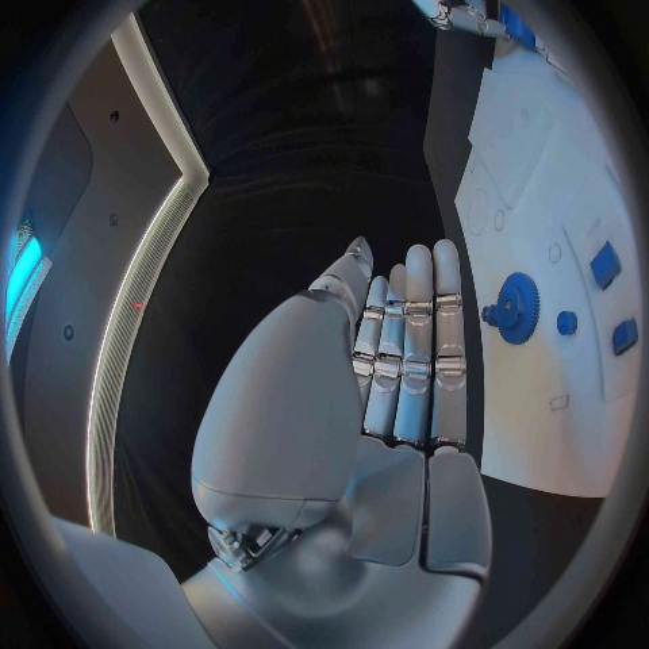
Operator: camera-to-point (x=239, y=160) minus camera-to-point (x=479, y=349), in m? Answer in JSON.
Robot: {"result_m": 1.11}
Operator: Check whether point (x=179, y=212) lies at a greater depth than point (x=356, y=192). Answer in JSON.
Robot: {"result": true}
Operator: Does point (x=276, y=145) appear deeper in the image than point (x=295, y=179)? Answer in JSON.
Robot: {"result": true}
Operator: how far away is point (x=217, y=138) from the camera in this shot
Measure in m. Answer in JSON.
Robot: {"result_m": 1.24}
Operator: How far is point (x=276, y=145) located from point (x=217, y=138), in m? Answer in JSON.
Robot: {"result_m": 0.68}
